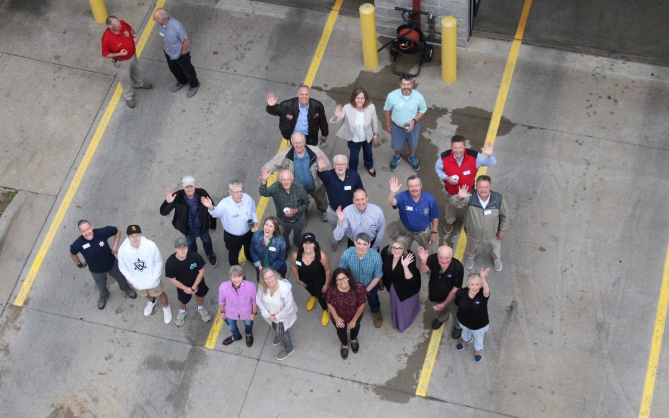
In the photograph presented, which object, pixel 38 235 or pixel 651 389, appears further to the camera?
pixel 38 235

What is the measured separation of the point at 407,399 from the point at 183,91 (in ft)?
20.1

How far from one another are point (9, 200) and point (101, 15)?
378 centimetres

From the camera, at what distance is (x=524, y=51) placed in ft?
42.5

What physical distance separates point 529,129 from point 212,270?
16.4ft

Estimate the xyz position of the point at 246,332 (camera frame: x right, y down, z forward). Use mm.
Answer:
(-1084, 1532, 10164)

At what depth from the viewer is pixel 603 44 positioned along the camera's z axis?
1304 cm

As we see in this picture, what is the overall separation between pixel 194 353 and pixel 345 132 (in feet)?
11.5

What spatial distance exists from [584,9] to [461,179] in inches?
204

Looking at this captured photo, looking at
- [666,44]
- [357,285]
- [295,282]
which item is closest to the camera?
[357,285]

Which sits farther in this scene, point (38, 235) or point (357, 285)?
point (38, 235)

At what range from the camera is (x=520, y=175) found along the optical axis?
11492 mm

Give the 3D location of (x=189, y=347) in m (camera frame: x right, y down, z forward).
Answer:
(-1.83, 1.75, 10.41)

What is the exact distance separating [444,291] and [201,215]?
3140 millimetres

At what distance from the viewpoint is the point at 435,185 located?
11570 millimetres

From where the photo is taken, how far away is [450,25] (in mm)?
11969

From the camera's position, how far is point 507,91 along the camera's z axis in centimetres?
1248

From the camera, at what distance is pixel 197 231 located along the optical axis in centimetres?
1043

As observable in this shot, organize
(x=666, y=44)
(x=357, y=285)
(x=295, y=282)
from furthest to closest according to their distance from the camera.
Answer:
(x=666, y=44), (x=295, y=282), (x=357, y=285)

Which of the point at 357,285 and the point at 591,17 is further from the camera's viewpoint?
the point at 591,17

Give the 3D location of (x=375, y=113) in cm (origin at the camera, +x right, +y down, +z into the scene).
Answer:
(56, -129, 1109)

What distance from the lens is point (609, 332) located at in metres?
10.1

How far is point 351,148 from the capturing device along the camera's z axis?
443 inches
